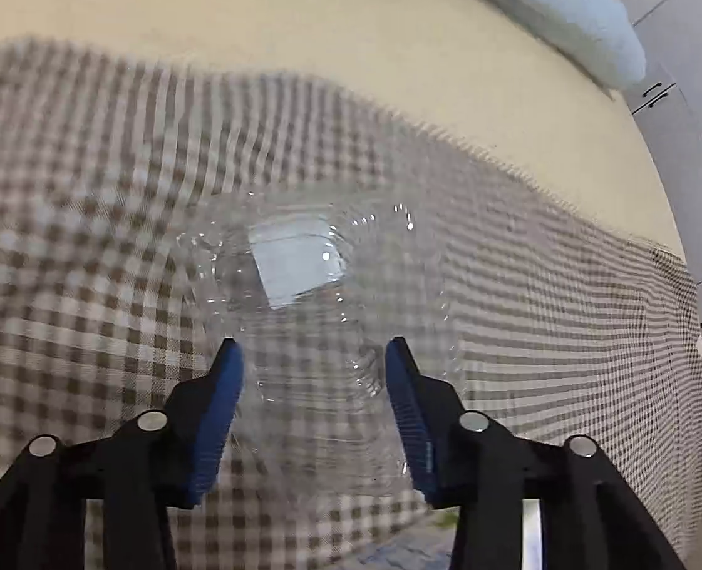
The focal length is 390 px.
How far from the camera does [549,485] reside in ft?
0.227

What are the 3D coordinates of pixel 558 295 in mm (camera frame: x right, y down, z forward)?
(207, 13, 345)

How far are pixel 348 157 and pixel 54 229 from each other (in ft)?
0.606

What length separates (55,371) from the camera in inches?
4.72

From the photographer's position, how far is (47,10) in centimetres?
16.2

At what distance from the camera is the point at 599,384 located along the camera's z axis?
0.349 m

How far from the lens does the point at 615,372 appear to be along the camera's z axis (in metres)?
0.379

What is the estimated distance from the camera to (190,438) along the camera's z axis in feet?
0.244

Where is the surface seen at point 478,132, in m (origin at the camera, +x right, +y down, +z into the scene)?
(0.136, -0.156, 0.366)

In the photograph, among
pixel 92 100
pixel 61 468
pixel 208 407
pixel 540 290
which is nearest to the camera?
pixel 61 468

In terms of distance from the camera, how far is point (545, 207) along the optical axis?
38.8 centimetres

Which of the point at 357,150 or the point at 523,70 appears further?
the point at 523,70

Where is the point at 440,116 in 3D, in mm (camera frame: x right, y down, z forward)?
(90, -160, 341)

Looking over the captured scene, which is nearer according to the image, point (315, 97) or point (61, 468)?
point (61, 468)

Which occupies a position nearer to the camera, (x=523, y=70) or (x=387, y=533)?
(x=387, y=533)

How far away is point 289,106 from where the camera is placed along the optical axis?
0.235 m

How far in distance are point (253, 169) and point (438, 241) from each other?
0.454 ft

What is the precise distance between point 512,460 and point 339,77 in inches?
11.85

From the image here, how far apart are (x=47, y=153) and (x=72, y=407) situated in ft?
0.373

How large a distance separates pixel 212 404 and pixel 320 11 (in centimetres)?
36.9

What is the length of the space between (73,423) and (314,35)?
1.102ft

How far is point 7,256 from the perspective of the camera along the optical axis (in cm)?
10.4

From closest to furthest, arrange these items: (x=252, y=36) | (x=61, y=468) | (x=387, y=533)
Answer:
(x=61, y=468) < (x=387, y=533) < (x=252, y=36)
